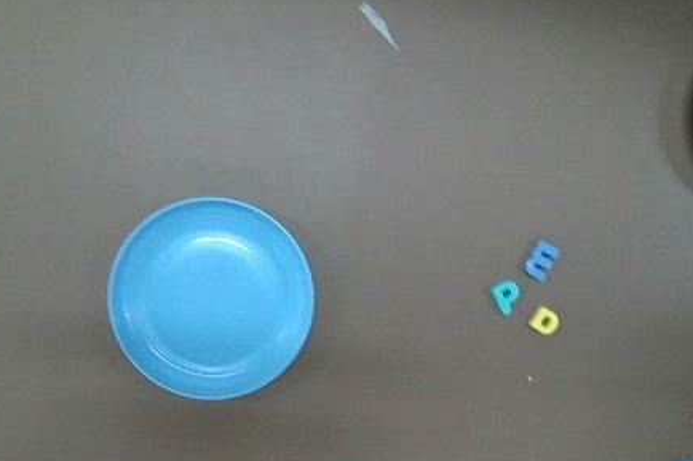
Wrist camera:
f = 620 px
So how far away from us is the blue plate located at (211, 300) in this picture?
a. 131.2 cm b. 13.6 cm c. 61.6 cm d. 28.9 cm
c
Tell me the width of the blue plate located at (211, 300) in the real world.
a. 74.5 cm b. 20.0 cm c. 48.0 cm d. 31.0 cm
b
